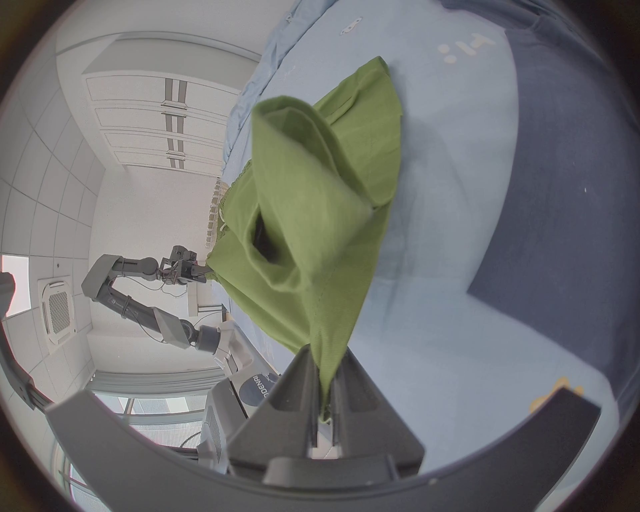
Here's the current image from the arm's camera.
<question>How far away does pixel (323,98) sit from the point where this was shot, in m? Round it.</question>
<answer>Roughly 0.16 metres.</answer>
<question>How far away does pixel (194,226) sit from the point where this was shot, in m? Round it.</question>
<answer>Roughly 2.51 metres.</answer>
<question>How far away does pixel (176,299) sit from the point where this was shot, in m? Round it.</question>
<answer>Roughly 2.55 metres.</answer>
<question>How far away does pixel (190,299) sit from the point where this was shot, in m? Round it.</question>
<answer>Roughly 2.66 metres.</answer>
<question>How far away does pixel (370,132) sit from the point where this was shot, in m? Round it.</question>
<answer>Roughly 0.12 metres.</answer>
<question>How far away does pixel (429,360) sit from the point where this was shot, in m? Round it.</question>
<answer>Roughly 0.09 metres.</answer>
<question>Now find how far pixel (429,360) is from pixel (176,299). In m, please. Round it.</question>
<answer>Roughly 3.71 metres.</answer>
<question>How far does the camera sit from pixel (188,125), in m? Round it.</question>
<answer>Roughly 1.13 metres.</answer>
